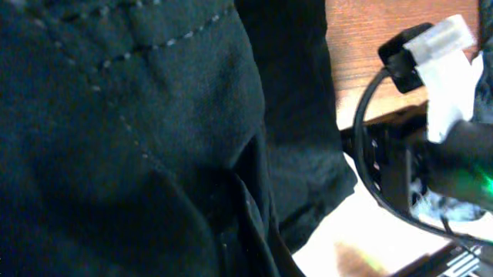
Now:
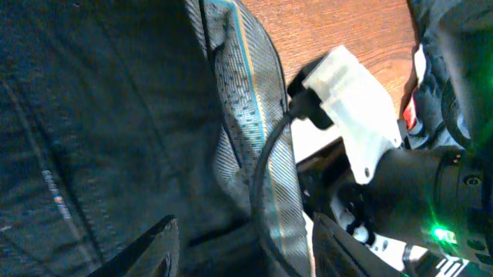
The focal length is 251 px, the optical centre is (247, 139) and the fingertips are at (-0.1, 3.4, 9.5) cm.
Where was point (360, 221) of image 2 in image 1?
[420, 174]
